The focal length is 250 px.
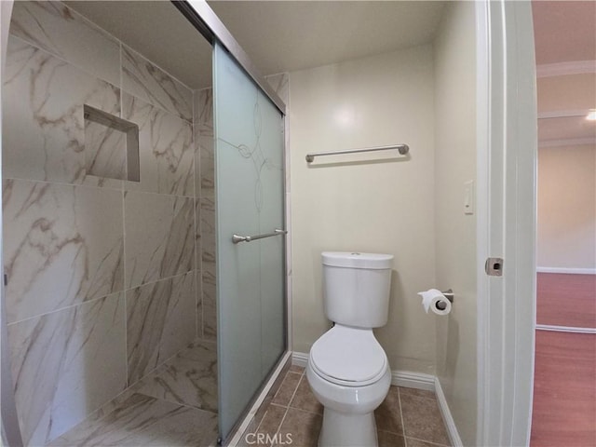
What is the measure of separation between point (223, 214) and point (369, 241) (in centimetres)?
95

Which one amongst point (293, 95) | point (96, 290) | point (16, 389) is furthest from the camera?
point (293, 95)

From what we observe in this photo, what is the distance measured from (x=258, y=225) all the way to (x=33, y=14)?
137 cm

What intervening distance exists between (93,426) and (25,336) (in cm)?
58

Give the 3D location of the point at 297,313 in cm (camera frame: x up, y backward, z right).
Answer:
(-64, -176, 0)

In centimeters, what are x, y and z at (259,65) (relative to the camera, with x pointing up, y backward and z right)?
(106, -168, -26)

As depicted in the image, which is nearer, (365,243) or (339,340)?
(339,340)

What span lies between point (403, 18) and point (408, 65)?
293 millimetres

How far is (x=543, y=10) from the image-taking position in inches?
51.2

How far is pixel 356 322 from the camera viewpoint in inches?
55.8

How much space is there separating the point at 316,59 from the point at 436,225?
1285 mm

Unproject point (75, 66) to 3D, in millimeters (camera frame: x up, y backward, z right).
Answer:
(795, -1262, -1126)

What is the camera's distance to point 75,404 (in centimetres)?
124

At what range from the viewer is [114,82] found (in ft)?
4.74

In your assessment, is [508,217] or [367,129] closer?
[508,217]

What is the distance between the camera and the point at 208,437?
1.19 meters

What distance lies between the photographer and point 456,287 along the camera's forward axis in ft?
3.65

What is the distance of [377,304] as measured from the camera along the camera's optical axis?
4.62ft

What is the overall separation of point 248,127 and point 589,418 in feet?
7.54

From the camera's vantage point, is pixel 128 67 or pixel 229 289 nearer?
pixel 229 289

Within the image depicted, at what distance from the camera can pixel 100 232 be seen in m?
1.37

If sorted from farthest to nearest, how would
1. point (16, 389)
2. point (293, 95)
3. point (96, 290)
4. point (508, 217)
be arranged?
point (293, 95), point (96, 290), point (16, 389), point (508, 217)

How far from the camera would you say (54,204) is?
1.18 m
